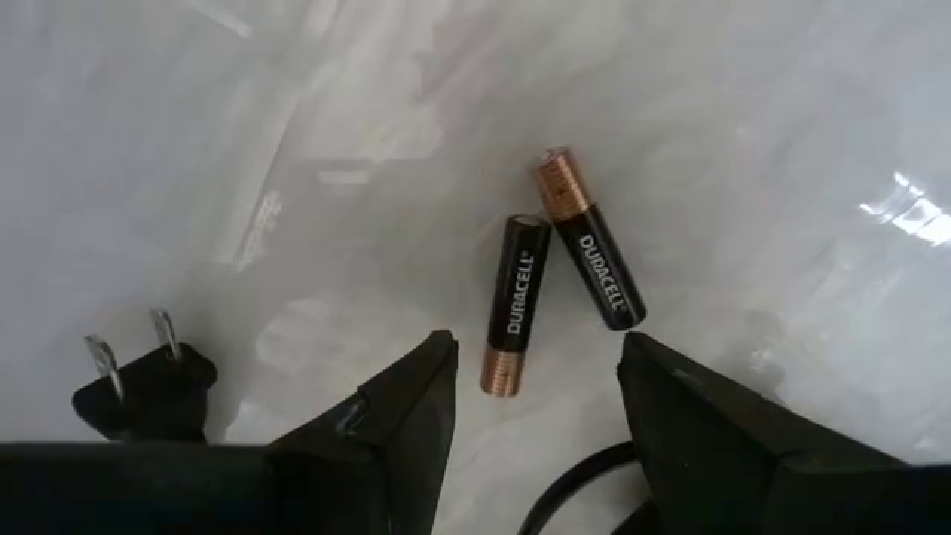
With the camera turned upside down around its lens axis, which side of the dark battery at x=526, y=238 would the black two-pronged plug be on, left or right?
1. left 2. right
2.
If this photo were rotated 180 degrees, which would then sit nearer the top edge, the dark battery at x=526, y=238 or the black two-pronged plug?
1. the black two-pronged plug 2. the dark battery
1.
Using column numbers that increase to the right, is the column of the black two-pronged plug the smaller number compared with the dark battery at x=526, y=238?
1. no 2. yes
2.
